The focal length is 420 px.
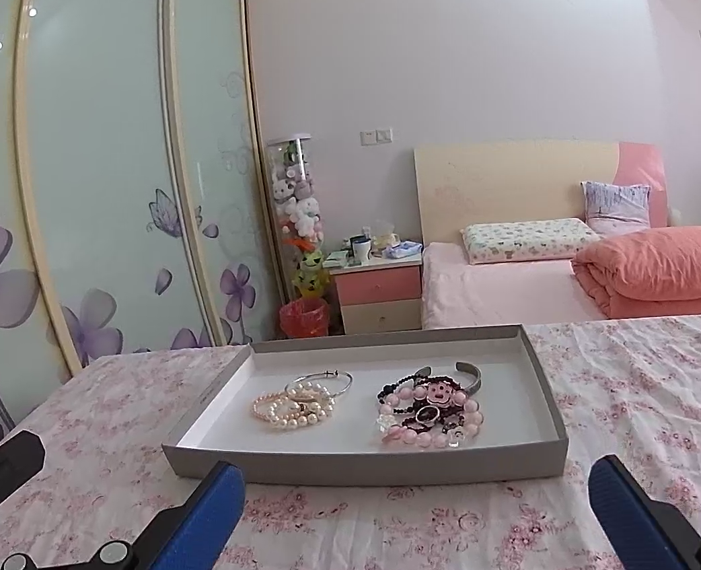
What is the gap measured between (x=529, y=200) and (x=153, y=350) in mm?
1950

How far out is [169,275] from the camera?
149.8 cm

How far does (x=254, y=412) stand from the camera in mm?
396

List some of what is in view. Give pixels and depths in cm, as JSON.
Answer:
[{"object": "grey cuff", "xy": [469, 370], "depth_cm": 40.1}]

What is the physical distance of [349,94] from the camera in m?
2.188

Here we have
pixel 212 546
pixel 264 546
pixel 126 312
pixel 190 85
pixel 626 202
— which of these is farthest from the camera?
pixel 626 202

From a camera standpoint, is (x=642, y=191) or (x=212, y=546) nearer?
(x=212, y=546)

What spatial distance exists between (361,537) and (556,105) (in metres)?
2.398

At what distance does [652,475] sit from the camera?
21.3 centimetres

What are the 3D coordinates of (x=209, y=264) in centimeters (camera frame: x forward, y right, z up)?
(175.6, -62.1, 10.1)

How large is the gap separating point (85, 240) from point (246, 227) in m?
1.119

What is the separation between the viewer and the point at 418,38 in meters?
2.027

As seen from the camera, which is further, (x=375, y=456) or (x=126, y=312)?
(x=126, y=312)

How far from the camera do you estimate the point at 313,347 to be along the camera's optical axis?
482mm

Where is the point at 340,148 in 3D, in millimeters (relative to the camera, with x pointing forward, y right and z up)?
(2283, -77, 778)

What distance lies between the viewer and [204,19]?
1.681m

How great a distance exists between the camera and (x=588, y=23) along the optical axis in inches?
70.31

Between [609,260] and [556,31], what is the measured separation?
162.4 centimetres
